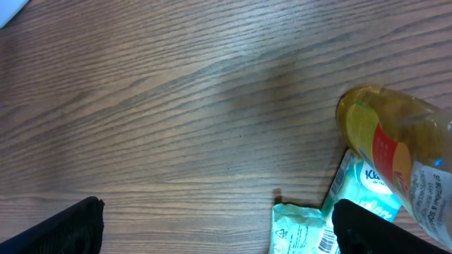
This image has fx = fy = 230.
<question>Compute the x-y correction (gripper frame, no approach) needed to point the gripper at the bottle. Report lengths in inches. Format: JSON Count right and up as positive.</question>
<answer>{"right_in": 3.5, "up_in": 0.8}</answer>
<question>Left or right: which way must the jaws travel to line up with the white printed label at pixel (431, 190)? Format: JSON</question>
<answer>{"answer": "right"}</answer>
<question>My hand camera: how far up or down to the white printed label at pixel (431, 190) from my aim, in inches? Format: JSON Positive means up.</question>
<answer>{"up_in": 0.5}</answer>
